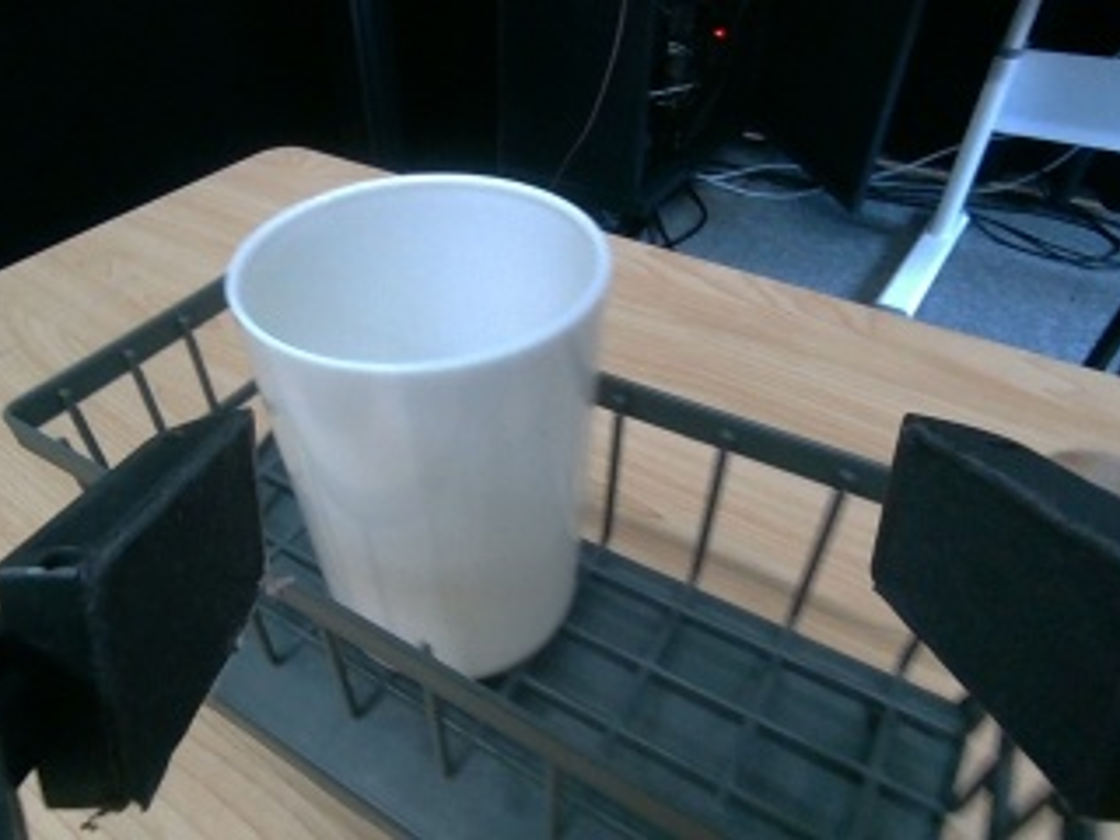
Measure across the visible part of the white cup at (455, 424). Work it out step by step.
Physical size ≈ 6.0 cm
Edge pixels: (269, 404), (585, 438)
Size in the image = √((585 - 269)² + (438 - 404)²) = 318 px
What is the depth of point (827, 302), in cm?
39.7
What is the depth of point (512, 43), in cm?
140.7
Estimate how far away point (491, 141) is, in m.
1.548
